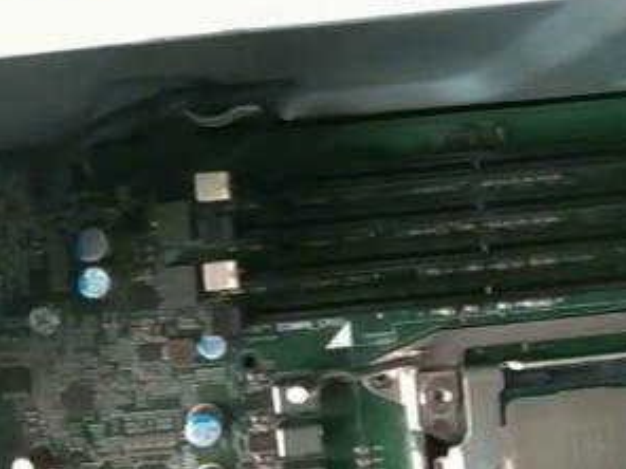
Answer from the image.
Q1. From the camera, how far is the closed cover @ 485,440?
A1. 8.0 in, roughly.

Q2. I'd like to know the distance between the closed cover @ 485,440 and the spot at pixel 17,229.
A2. 4.9 in or so.

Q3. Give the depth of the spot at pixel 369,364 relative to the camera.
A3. About 8.2 in from the camera.

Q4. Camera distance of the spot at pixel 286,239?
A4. Looks like 8.1 in.

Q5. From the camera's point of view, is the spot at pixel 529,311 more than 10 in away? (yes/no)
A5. No

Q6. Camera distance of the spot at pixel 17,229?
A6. 8.1 in or so.

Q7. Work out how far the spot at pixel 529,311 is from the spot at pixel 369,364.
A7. Straight line: 1.6 in.

